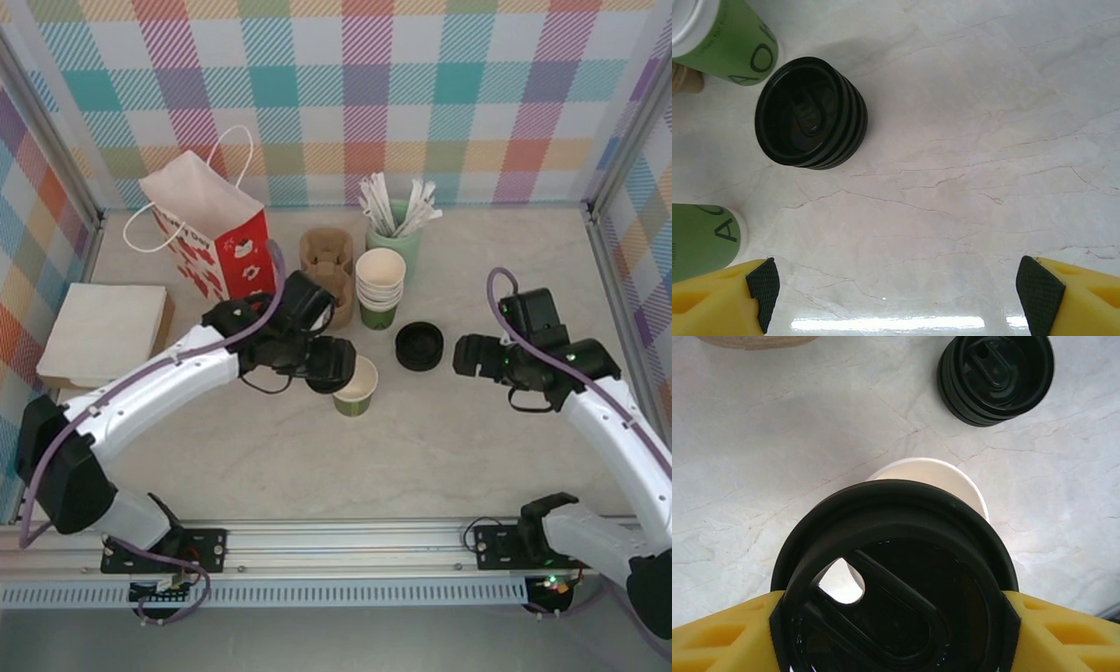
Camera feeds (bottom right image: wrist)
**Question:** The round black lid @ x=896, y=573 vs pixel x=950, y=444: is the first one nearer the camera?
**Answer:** Yep.

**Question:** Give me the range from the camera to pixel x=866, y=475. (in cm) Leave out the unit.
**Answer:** 25.3

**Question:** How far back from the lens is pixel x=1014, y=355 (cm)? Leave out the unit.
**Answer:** 24.4

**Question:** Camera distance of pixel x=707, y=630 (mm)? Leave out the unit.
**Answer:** 69

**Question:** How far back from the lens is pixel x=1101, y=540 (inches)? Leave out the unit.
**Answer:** 13.8

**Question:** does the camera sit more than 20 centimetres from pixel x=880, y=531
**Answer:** Nope.

